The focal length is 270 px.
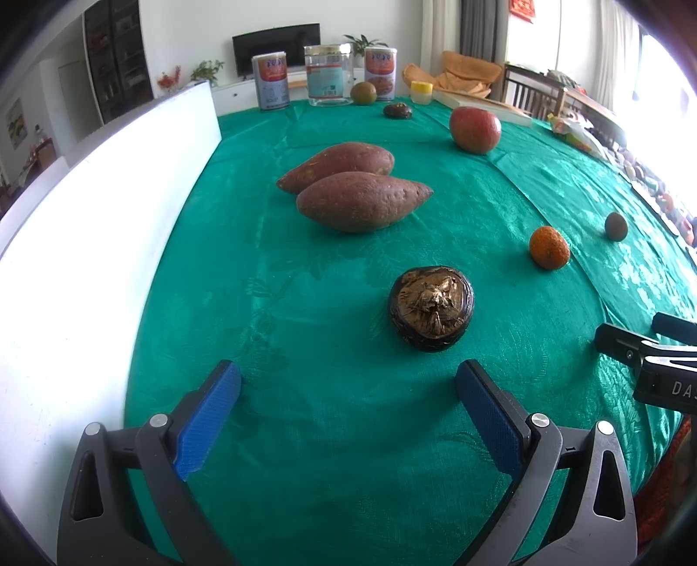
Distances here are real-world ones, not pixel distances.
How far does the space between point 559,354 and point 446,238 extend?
4.12 inches

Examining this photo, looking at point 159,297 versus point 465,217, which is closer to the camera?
point 159,297

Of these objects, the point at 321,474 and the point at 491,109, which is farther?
the point at 491,109

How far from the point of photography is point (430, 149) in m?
0.27

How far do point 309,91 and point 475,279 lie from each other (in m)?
0.47

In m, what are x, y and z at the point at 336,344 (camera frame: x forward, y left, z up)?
(0.124, 0.004, -0.026)

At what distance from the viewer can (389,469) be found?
87 millimetres

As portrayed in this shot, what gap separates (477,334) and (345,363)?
6.8cm

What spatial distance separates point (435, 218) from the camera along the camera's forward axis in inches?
7.27

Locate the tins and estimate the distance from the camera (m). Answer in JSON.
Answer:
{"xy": [271, 80], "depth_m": 0.371}

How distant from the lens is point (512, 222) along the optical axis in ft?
0.60

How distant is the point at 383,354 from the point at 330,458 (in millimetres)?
52

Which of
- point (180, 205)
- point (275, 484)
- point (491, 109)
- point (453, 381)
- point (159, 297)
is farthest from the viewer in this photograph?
point (491, 109)

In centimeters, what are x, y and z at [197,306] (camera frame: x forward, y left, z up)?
(13.9, 8.5, -1.0)

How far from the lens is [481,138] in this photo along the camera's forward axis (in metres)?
0.24

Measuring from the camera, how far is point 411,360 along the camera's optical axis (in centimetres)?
11.8

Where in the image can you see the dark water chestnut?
(431, 308)

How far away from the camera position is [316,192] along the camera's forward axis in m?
0.15

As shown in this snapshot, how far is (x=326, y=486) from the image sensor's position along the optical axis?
83 mm
